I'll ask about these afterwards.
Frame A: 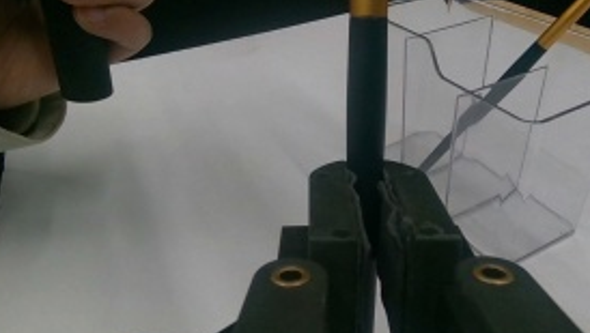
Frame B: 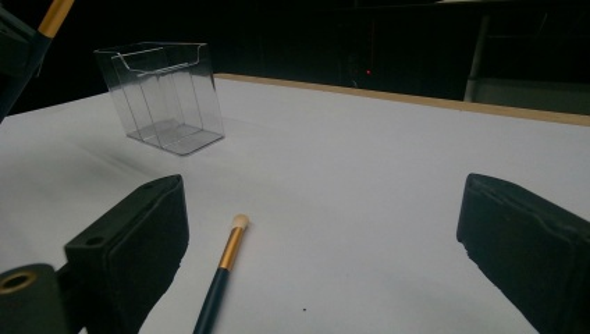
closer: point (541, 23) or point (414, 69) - Point (541, 23)
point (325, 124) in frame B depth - 36.0 cm
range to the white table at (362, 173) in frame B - 25.7 cm
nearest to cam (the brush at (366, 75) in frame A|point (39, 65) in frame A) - The brush at (366, 75) in frame A
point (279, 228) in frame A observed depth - 27.0 cm
